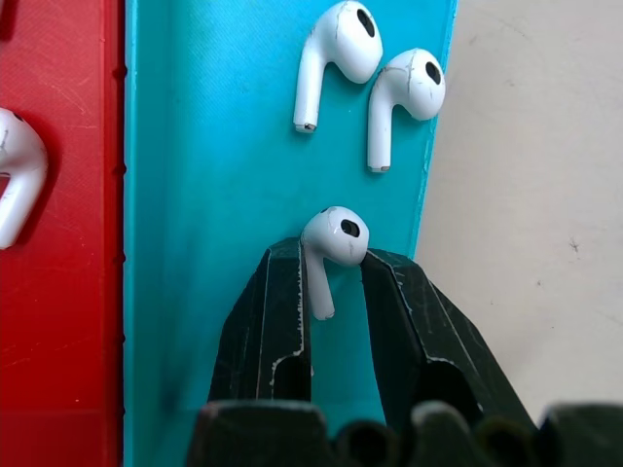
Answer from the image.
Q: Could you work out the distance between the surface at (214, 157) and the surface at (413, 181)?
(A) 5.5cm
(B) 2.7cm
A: A
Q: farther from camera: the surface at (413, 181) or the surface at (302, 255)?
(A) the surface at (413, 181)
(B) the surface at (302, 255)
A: A
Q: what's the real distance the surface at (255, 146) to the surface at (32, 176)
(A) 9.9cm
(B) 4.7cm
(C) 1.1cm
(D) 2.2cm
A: B
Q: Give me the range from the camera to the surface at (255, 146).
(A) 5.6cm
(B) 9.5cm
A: B
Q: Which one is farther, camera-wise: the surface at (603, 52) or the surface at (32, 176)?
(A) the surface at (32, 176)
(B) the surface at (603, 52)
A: B
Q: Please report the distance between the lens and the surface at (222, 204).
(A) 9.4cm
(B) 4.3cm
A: A
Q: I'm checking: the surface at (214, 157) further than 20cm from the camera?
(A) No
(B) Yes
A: A
